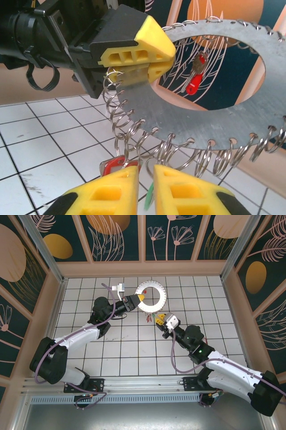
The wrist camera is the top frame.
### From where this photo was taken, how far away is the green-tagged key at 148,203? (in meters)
I'd say 0.359 meters.

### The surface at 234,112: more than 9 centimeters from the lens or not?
Yep.

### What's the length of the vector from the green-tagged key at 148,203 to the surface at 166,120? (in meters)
It's about 0.302 meters.

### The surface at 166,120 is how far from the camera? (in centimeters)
That's 12.2 centimeters.

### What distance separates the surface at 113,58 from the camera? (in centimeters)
Maybe 14.8 centimeters.

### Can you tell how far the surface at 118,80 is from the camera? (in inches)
Depth: 5.9 inches.

